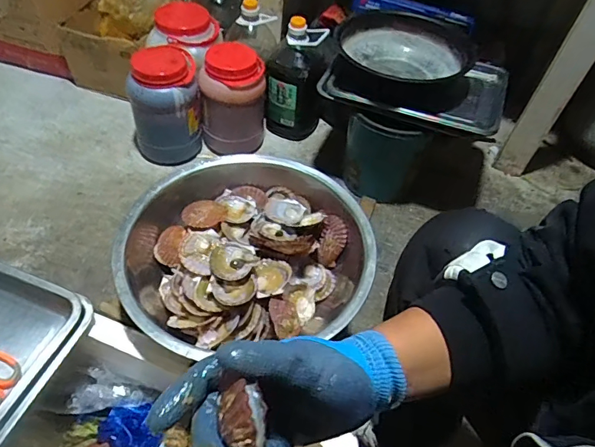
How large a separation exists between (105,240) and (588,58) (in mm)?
1375

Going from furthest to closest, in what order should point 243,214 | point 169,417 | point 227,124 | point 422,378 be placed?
point 227,124 → point 243,214 → point 422,378 → point 169,417

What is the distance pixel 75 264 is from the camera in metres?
1.041

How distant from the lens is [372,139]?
3.833 ft

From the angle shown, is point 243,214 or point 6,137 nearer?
point 243,214

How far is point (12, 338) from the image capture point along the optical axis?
0.635 metres

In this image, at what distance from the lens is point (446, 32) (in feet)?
3.826

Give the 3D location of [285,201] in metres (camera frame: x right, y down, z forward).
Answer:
(-0.021, -0.039, 0.797)

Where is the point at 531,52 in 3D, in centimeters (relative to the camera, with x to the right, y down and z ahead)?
(71.9, -52.5, 138.7)

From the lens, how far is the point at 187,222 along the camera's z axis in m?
0.723

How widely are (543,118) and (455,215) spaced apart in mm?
1030

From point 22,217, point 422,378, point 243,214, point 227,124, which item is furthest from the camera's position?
point 227,124

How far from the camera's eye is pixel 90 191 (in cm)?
119.6

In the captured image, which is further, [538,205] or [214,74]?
[538,205]

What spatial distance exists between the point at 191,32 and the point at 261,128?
318 mm

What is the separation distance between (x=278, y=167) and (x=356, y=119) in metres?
0.363

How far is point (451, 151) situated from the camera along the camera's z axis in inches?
53.53

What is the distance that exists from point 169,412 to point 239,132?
1073mm

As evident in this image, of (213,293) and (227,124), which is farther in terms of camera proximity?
(227,124)

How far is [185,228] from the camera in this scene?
27.94 inches

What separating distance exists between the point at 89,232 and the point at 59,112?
53.0 cm

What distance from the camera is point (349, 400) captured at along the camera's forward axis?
334 millimetres

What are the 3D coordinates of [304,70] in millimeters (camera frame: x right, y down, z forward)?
(21, -426, 1256)
